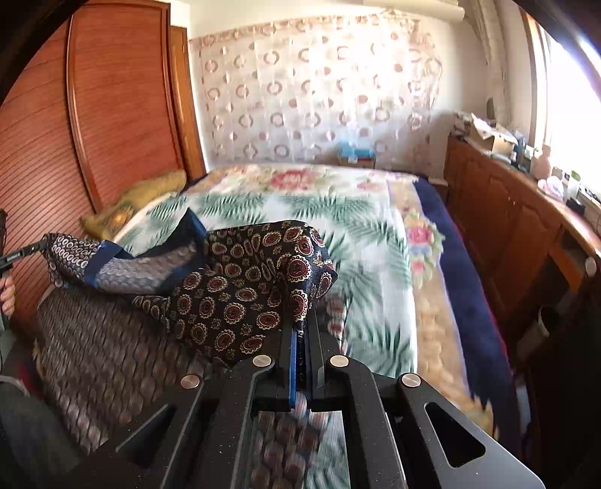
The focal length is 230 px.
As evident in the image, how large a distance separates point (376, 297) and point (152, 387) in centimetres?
21.7

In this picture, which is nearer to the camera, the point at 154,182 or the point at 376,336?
the point at 376,336

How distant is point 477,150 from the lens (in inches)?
42.46

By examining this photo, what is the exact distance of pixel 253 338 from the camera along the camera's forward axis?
5.11 inches

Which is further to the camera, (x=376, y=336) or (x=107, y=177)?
(x=107, y=177)

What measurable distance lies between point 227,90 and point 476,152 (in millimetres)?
2105

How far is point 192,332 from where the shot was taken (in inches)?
5.75

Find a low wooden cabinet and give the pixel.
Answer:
(518, 210)

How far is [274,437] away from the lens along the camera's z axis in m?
0.120

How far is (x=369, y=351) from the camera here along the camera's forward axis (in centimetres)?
16.8

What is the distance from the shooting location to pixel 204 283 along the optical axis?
16.3cm

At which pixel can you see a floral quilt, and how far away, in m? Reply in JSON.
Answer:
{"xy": [296, 179], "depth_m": 1.210}

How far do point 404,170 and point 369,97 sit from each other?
2.274 ft

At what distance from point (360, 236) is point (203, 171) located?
2341mm

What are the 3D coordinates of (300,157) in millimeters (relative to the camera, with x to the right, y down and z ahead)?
(20, -869, 1974)

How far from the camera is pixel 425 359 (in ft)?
1.188

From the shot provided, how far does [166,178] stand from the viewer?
0.480m

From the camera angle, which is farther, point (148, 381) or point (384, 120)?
point (384, 120)

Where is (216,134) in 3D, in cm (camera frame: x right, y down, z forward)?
(-80.2, -118.4, 197.5)

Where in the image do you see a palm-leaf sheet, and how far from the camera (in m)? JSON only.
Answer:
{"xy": [361, 240], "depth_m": 0.279}
